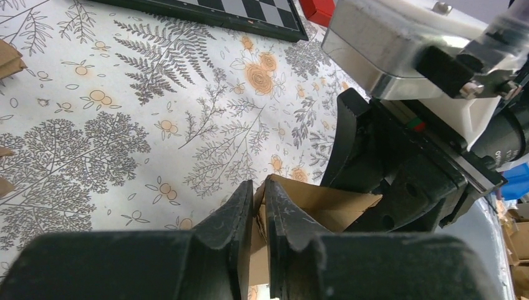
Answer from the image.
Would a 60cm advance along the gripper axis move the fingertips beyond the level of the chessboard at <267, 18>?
Yes
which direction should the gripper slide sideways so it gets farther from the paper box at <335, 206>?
Left
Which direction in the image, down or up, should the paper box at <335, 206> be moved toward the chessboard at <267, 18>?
Up
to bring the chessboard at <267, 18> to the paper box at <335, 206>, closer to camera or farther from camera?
Closer
